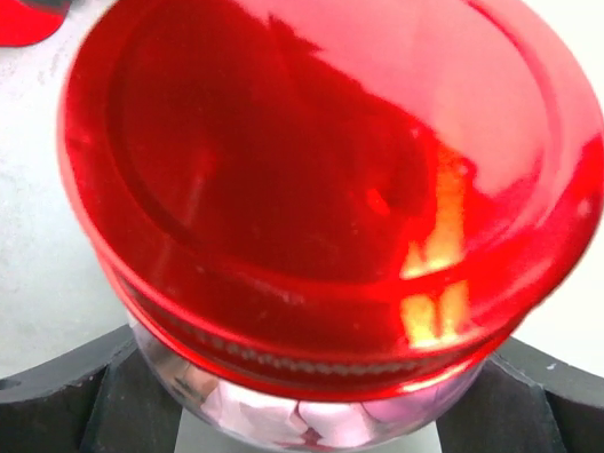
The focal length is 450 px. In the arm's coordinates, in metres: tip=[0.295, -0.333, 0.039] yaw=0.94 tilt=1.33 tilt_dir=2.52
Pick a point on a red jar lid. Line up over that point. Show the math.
Red jar lid: at (335, 174)
Where the gripper would land: (307, 301)
Error right in the picture ≈ 0.011 m
Error up in the picture ≈ -0.019 m (measured in the arm's xy plane; from this camera angle, the point appears above the landing spot)
Picture right, in the arm's axes = (cos(yaw), sin(yaw)) = (cos(0.94), sin(0.94)) = (0.590, 0.808)
Picture up, in the arm's axes = (-sin(yaw), cos(yaw)) = (-0.808, 0.590)
Move = error right × picture right + error up × picture up = 0.011 × (0.590, 0.808) + (-0.019) × (-0.808, 0.590) = (0.022, -0.002) m
New position = tip + move = (0.295, -0.333) + (0.022, -0.002) = (0.317, -0.335) m
Length of the move = √(0.022² + (-0.002)²) = 0.022 m
Lined up before moving (within 0.02 m)? 0.022 ≥ 0.02, so no
